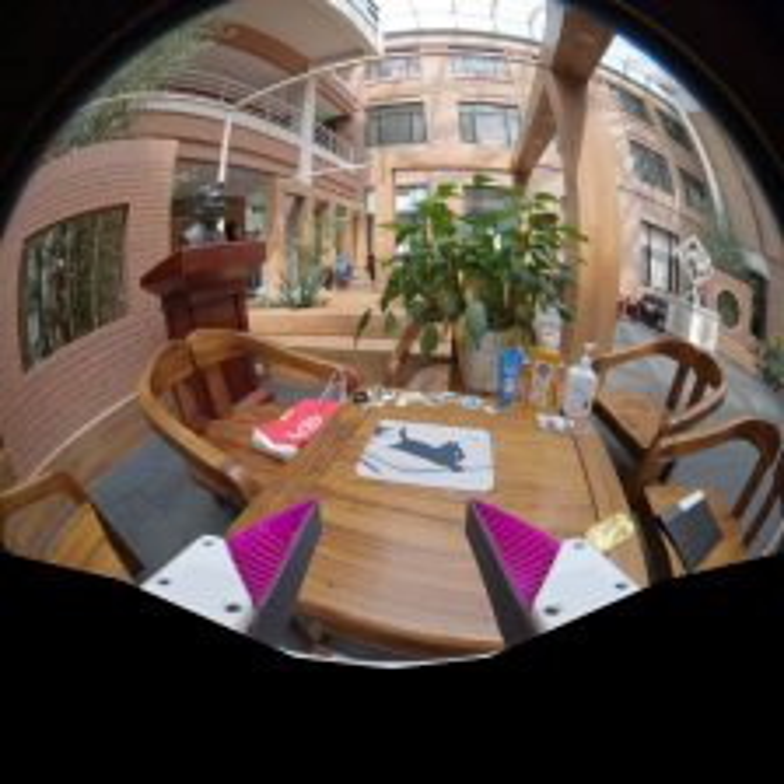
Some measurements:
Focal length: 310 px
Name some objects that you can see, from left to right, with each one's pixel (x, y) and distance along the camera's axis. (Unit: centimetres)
- red wooden pedestal: [197, 285]; 127.1 cm
- dark bust statue: [208, 201]; 116.6 cm
- wooden chair: [222, 456]; 59.6 cm
- red paper bag: [281, 439]; 86.6 cm
- white mouse pad: [400, 449]; 63.1 cm
- wooden chair: [442, 369]; 151.4 cm
- blue tube: [509, 362]; 73.9 cm
- yellow packet: [544, 365]; 69.8 cm
- white pump bottle: [582, 383]; 68.1 cm
- yellow packet: [614, 530]; 36.4 cm

